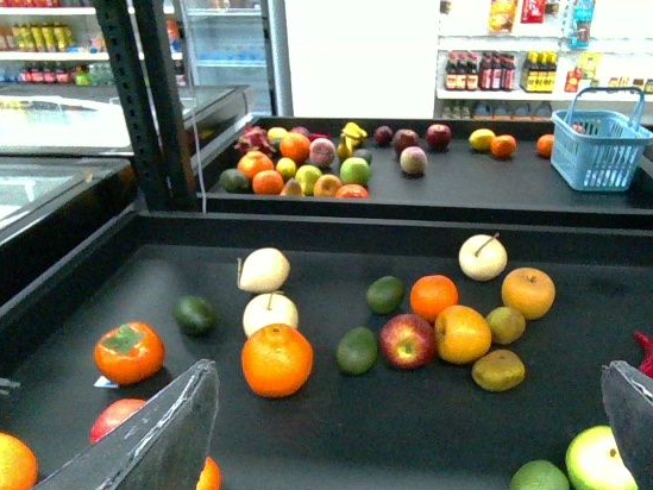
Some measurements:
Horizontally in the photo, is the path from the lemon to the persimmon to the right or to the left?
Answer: Left.
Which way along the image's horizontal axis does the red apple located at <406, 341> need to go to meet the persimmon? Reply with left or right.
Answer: Left.
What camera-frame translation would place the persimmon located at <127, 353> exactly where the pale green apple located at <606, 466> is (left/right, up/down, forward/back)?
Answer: Right: 58.3cm; down: 9.5cm; back: 14.6cm.
